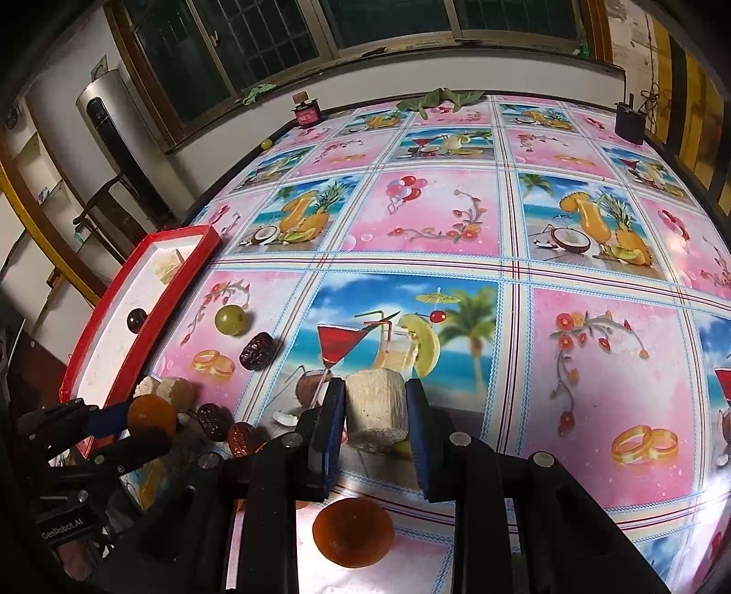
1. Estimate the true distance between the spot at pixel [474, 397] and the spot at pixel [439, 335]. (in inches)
1.7 in
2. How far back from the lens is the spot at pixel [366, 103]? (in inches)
20.9 in
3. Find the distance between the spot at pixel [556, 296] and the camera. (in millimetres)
149 mm
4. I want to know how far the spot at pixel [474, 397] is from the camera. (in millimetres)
132 mm
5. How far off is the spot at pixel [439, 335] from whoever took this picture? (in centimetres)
15.8 cm
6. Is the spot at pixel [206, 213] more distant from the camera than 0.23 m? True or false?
true
